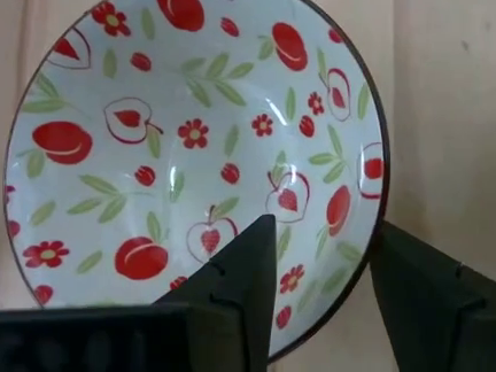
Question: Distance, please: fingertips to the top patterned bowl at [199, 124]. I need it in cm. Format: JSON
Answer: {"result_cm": 8.4}

